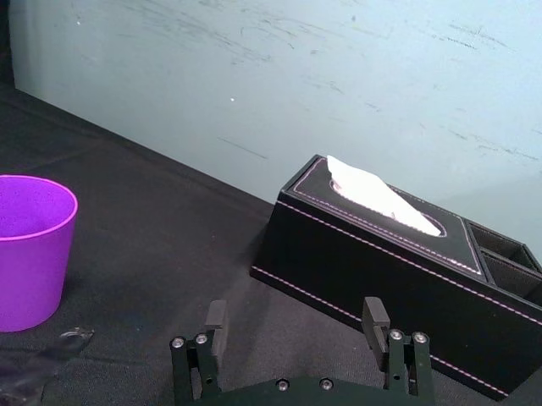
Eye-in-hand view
> In terms of depth, which comes first from the camera: pixel (82,359) or pixel (189,356)?
[A] pixel (189,356)
[B] pixel (82,359)
A
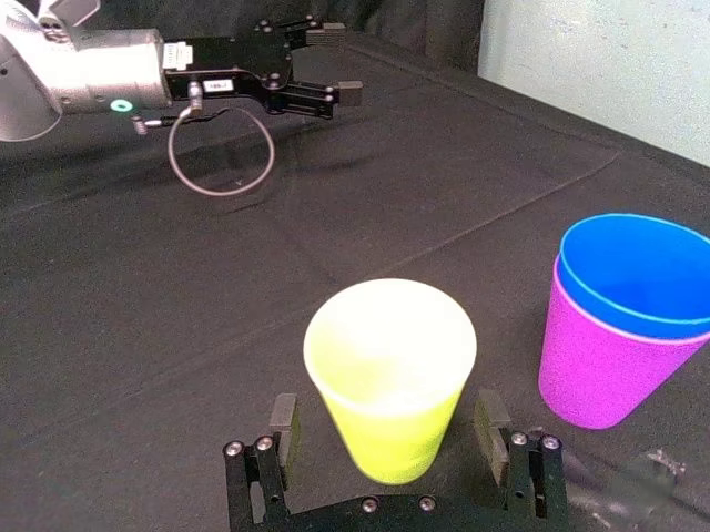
> In terms of depth, which comes first from the camera: pixel (352,145) or pixel (24,118)?
[A] pixel (24,118)
[B] pixel (352,145)
A
